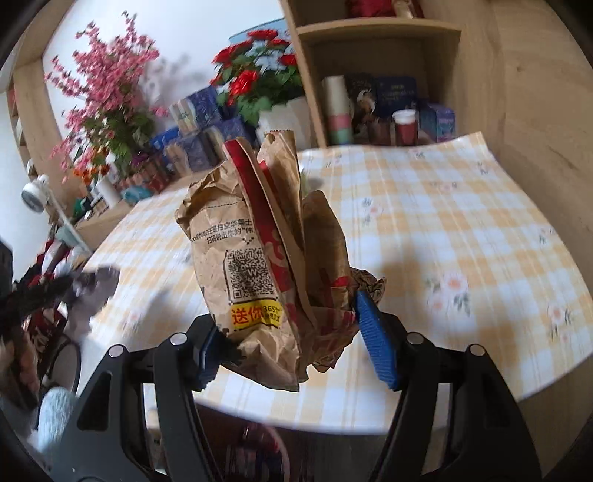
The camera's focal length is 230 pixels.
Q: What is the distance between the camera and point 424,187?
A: Around 37.8 cm.
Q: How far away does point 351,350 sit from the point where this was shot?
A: Around 20.4 cm.
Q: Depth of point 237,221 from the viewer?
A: Around 8.6 cm.
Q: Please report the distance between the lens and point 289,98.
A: Around 51.8 cm.
